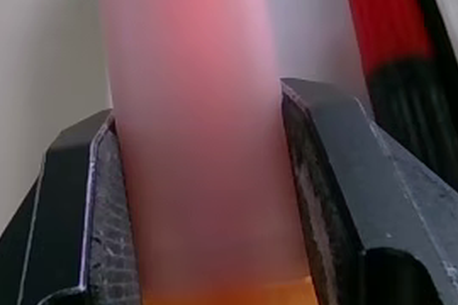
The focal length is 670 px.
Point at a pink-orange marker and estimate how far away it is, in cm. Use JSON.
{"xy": [192, 65], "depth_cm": 9.2}
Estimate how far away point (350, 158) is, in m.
0.072
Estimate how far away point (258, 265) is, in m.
0.088
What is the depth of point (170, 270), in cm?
8.9
